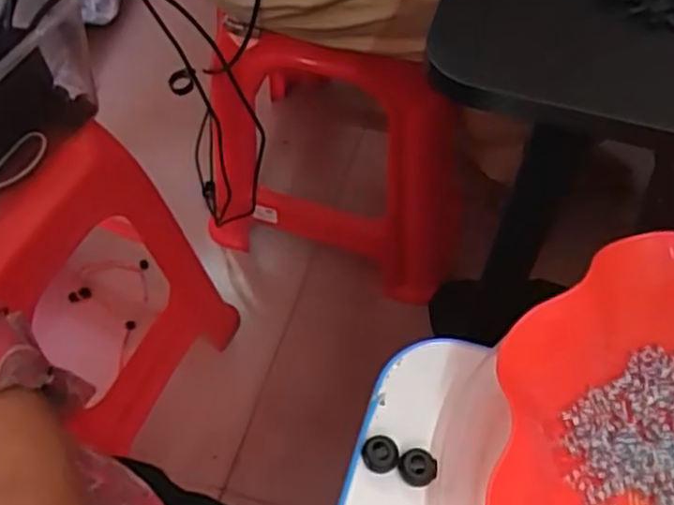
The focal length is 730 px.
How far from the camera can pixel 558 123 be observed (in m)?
0.364

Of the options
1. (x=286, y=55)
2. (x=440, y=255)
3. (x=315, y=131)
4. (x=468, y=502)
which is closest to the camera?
(x=468, y=502)

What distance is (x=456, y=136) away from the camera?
93.3 centimetres

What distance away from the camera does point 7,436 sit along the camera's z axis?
0.325m

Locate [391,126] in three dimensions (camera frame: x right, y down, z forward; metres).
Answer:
(0.069, -0.161, 0.925)

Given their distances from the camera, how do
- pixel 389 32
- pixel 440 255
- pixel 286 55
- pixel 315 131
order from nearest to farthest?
pixel 389 32 → pixel 286 55 → pixel 440 255 → pixel 315 131

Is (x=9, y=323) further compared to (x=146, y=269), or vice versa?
(x=146, y=269)

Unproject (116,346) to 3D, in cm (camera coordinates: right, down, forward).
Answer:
(-34.4, 14.6, 113.2)

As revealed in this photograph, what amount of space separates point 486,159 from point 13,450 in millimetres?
762

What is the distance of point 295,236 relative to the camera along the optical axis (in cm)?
115.2

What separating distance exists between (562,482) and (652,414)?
6.1 cm

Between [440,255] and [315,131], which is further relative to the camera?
[315,131]

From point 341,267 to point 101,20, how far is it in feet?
2.537

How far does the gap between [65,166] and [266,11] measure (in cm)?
26.0

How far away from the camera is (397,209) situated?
41.74 inches

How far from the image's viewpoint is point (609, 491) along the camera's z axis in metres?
0.343

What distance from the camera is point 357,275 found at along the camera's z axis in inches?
45.77

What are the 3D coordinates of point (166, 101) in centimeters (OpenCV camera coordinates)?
(-34.3, -30.3, 145.2)

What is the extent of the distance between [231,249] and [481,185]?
43.6cm

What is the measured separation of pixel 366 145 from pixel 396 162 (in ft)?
1.134

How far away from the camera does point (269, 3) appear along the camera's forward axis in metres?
0.739

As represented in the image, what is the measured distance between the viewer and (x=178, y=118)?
1461 millimetres

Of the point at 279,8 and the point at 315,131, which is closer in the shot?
the point at 279,8
